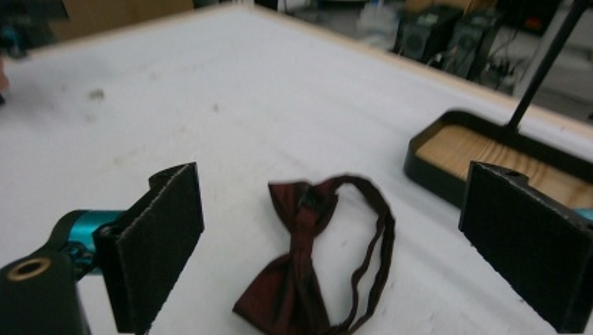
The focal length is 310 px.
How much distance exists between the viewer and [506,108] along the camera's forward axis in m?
0.362

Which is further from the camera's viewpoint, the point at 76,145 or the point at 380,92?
the point at 380,92

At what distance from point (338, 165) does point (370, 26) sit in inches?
90.45

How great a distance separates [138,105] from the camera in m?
0.371

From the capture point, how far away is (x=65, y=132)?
13.04 inches

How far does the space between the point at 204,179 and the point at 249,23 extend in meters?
0.410

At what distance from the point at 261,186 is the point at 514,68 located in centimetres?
209.8

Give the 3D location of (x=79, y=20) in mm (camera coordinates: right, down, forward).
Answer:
(-1078, -730, 1533)

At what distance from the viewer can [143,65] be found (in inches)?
17.76

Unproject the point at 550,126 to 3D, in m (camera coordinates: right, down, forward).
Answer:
(0.274, -0.044, 0.331)

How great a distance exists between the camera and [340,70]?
0.431 meters

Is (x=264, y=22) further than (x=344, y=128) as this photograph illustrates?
Yes

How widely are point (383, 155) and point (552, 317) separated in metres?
0.240

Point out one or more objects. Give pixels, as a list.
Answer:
- dark red bow tie [310, 271]

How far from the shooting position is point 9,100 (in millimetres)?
380

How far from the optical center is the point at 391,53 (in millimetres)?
1624

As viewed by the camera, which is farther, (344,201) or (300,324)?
(344,201)

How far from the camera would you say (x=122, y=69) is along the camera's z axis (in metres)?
0.441
